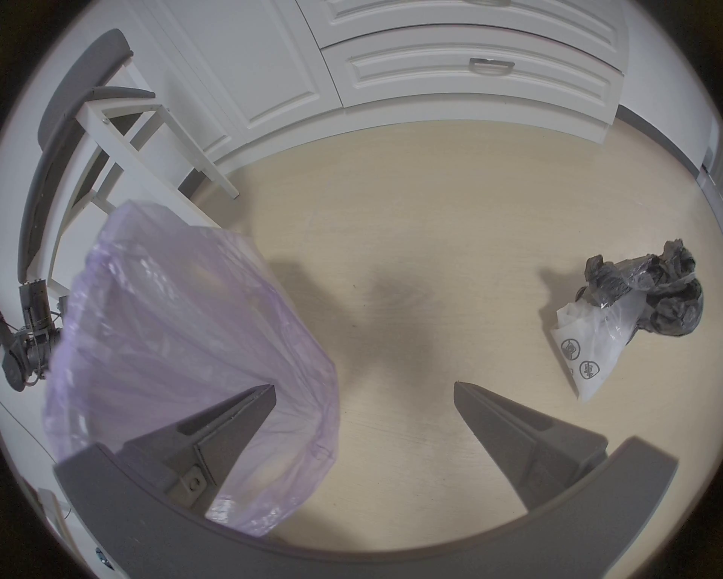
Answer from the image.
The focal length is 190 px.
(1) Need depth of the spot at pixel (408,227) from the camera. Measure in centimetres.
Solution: About 29.8 cm.
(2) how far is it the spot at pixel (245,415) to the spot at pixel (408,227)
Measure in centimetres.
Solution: About 30.4 cm.
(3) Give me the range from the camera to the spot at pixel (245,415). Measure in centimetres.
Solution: About 6.3 cm.
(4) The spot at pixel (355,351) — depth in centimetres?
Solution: About 24.4 cm.
